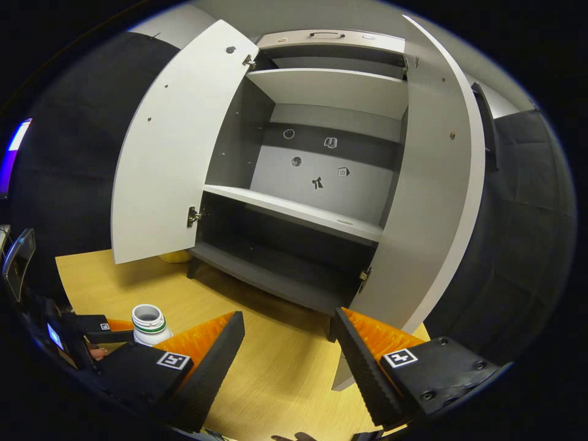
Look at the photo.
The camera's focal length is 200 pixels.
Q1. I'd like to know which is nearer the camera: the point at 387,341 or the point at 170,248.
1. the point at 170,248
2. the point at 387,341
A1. 2

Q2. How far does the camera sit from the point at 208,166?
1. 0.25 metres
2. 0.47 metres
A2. 2

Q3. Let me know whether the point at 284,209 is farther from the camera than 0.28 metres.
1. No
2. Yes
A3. 2

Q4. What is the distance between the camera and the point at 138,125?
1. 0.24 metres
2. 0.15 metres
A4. 1

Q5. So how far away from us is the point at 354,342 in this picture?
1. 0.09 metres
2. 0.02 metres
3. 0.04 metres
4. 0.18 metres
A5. 1

